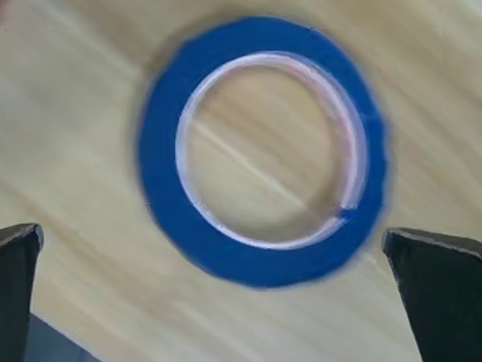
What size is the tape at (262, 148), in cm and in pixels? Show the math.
Actual size ≈ 10.7 cm
Opposite edges: (262, 17), (262, 287)
Size in the image = 287 - 17 = 270 px
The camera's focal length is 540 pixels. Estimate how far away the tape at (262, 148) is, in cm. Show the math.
Depth = focal length · actual size / size in the image = 540 · 10.7 / 270 = 21.4 cm
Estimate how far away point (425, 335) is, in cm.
9.2
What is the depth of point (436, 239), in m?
0.09
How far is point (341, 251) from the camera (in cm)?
21.8
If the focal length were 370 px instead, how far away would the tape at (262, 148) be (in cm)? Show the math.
Depth = focal length · actual size / size in the image = 370 · 10.7 / 270 = 14.7 cm
